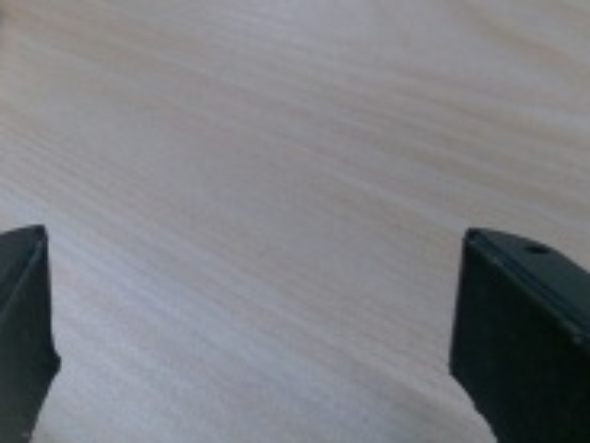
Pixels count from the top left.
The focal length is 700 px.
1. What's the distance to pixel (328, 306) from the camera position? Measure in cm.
14.2 cm
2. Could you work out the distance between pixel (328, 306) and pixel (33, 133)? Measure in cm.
8.8 cm
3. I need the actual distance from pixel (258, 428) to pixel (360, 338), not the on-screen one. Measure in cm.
2.7 cm
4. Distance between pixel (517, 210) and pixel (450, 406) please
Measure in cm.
4.7 cm
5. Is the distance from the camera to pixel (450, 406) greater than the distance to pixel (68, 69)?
No
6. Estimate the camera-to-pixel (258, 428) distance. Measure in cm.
12.8 cm
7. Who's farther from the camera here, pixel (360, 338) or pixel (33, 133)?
Pixel (33, 133)
